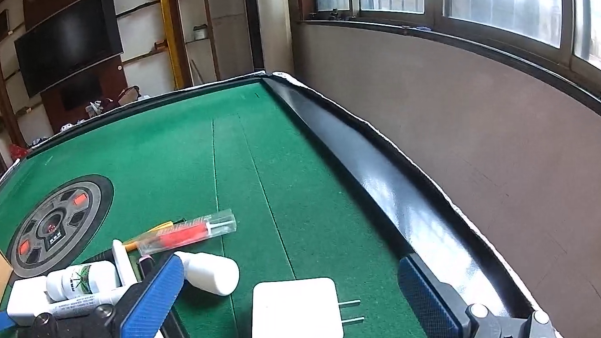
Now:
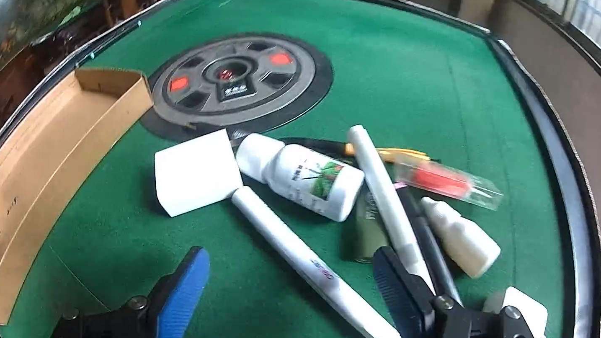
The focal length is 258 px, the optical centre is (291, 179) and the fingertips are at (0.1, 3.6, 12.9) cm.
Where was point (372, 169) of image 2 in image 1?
[117, 260]
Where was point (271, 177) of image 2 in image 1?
[65, 293]
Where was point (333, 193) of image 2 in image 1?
[91, 287]
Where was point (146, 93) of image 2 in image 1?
[5, 261]
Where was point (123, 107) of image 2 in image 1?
out of view
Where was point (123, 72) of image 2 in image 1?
out of view
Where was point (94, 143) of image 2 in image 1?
out of view
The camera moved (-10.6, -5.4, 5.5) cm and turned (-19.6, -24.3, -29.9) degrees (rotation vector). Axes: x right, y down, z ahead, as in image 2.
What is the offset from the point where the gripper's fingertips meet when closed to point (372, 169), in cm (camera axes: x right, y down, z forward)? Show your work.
Same point in image 1: (117, 260)
Lens distortion: too large to triangulate
Estimated depth ~ 15.4 cm
Right of the camera ~ 5.1 cm
Down from the camera ~ -0.6 cm
From the fingertips = (right, down, depth) - fingertips = (5.1, -0.6, 15.4) - (0.1, 3.6, 12.9) = (5.0, -4.2, 2.5) cm
Between the fingers? no
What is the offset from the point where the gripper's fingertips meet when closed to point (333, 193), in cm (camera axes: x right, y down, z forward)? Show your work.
Same point in image 1: (91, 287)
Lens distortion: too large to triangulate
Estimated depth ~ 13.9 cm
Right of the camera = (x - centre x) * depth / focal length = (333 - 291) * 13.9 / 258 = 2.3 cm
Down from the camera = (y - centre y) * depth / focal length = (193 - 179) * 13.9 / 258 = 0.8 cm
From the fingertips = (right, down, depth) - fingertips = (2.3, 0.8, 13.9) - (0.1, 3.6, 12.9) = (2.2, -2.8, 1.0) cm
Between the fingers? no
